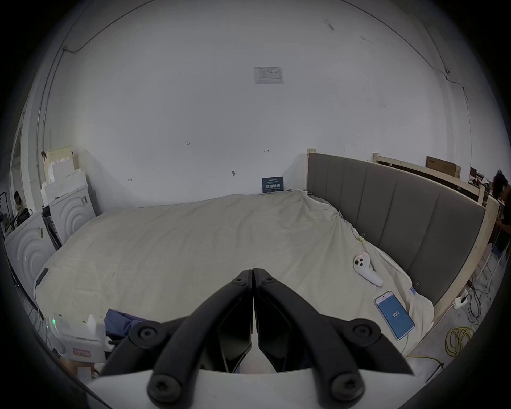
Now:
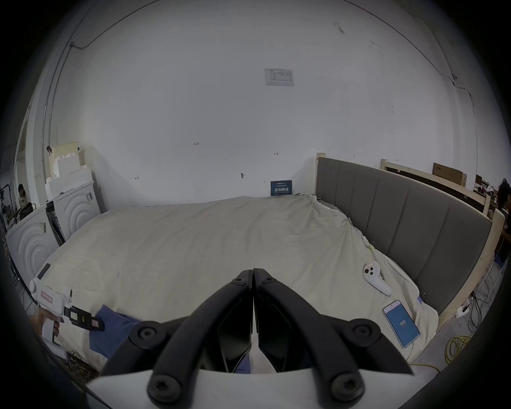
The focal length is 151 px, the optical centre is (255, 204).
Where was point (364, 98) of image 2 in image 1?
[354, 94]
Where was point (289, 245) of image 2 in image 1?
[279, 239]
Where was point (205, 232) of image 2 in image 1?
[197, 229]
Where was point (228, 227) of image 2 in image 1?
[220, 224]
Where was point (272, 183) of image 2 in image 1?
[264, 180]
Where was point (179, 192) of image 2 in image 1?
[172, 192]
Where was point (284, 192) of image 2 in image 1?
[276, 188]
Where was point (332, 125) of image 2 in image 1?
[321, 121]
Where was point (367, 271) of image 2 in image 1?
[357, 262]
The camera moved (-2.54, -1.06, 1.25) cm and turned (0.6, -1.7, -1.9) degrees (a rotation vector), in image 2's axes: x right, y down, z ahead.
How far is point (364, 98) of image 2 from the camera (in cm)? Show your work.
In image 1: (354, 94)
Lens distortion: too large to triangulate
Estimated depth: about 94.2 cm
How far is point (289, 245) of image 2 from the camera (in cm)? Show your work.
In image 1: (279, 239)
Lens distortion: small
Corrected for the turn = (279, 239) rotated by (-0.6, 1.7, 1.9) degrees = (282, 242)
Parallax in x = 282 - 289 = -7 px, too small to triangulate
Estimated depth: about 57.7 cm
